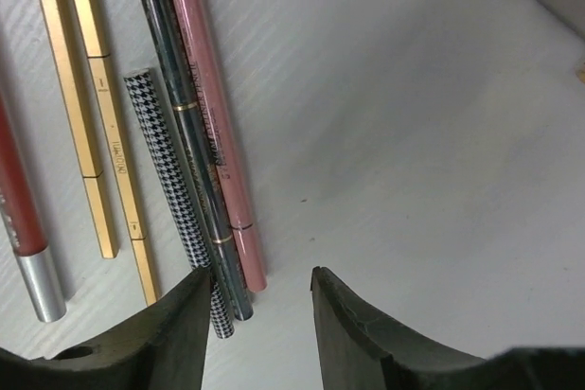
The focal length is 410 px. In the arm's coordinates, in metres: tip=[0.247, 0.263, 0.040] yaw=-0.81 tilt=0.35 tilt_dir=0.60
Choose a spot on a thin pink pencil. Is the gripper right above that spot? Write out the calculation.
Thin pink pencil: at (198, 43)
Going straight down, the gripper lands at: (256, 231)
Gap right in the picture ≈ -0.019 m
Gap up in the picture ≈ 0.075 m
Picture right, in the arm's axes = (cos(yaw), sin(yaw)) = (cos(-0.81), sin(-0.81)) = (0.689, -0.724)
Picture up, in the arm's axes = (-sin(yaw), cos(yaw)) = (0.724, 0.689)
Move = gap right · picture right + gap up · picture up = -0.019 · (0.689, -0.724) + 0.075 · (0.724, 0.689) = (0.041, 0.065) m
Goal = tip + move = (0.247, 0.263) + (0.041, 0.065) = (0.288, 0.328) m
Distance to move = √(0.041² + 0.065²) = 0.077 m
Lined up (within 0.02 m)? 0.077 ≥ 0.02, so no
